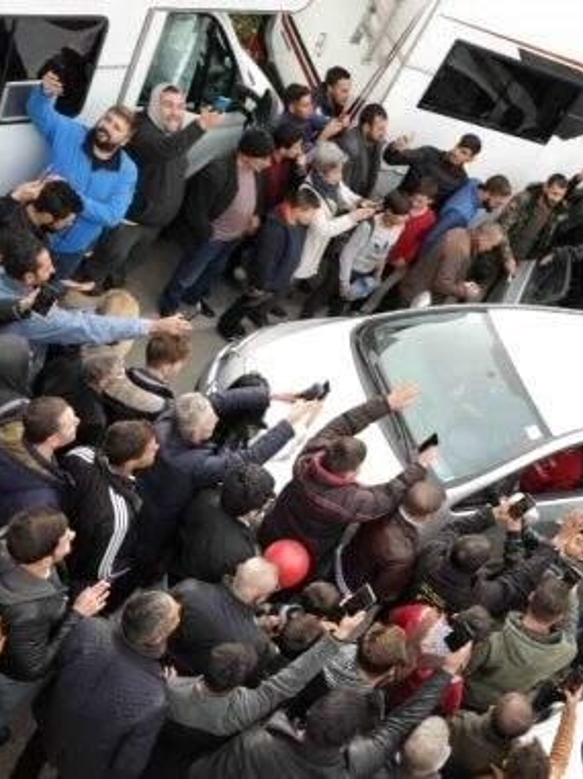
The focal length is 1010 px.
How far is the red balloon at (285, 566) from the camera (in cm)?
417.2
